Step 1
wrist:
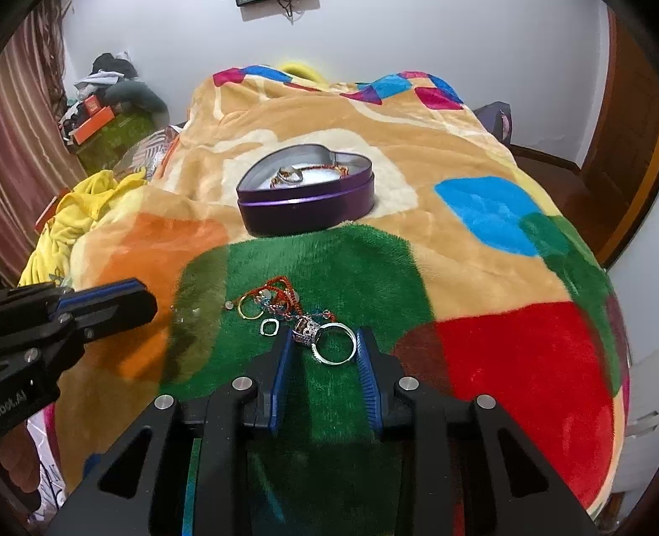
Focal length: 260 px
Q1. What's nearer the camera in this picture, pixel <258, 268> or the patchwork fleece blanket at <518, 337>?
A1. patchwork fleece blanket at <518, 337>

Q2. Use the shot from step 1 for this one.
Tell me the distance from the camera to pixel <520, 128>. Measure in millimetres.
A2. 1161

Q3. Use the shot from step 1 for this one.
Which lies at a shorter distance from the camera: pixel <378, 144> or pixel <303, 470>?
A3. pixel <303, 470>

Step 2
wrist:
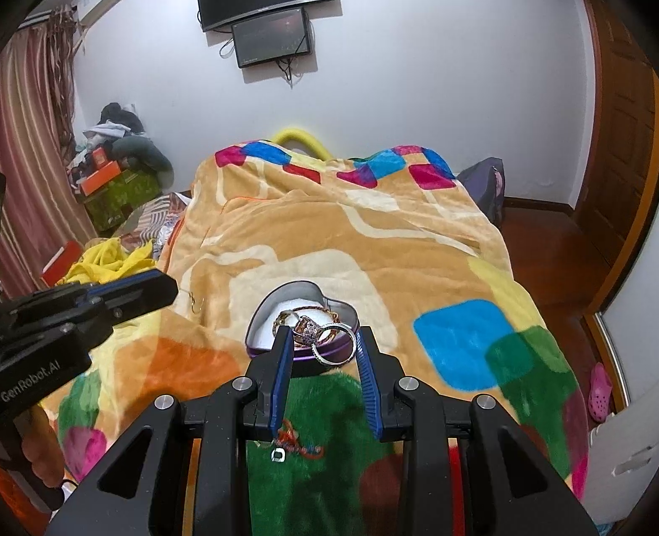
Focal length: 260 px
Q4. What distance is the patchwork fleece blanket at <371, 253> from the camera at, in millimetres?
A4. 328

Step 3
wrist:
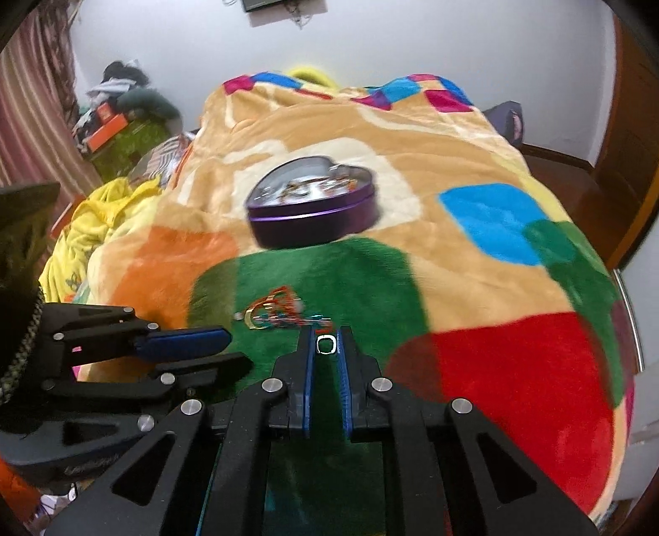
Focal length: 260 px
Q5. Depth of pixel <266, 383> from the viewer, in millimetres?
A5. 75

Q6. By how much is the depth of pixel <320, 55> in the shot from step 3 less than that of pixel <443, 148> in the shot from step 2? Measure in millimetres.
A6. 260

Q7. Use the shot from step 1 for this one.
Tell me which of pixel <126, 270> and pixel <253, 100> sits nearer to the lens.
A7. pixel <126, 270>

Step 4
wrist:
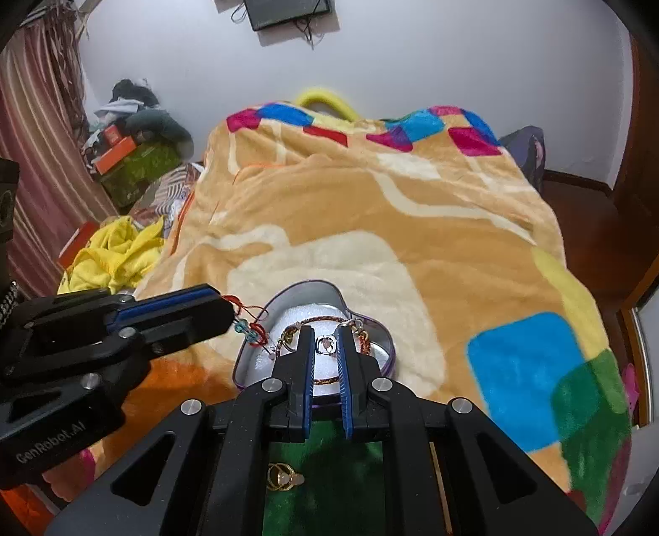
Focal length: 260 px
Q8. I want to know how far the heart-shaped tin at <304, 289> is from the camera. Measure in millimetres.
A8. 198

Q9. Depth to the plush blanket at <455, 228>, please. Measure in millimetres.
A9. 235

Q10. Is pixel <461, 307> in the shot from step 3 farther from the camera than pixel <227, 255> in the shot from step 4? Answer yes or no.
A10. no

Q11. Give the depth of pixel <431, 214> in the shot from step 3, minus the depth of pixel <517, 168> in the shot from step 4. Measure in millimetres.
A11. -238

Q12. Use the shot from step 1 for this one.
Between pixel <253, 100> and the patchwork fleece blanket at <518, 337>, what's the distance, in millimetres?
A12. 634

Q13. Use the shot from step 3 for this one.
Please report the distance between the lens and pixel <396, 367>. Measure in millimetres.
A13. 119

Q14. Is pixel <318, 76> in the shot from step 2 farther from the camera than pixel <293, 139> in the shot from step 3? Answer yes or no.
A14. yes

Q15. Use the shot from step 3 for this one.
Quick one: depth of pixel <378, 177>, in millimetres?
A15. 233

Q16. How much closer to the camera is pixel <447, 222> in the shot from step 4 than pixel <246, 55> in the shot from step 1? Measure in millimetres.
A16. 790

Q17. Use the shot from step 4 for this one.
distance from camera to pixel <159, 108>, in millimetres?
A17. 1197

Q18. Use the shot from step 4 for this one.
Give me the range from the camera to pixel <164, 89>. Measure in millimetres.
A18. 1125

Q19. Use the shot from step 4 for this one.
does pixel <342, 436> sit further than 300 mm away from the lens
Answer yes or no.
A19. no

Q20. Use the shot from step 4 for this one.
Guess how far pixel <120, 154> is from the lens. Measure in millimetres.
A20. 1027

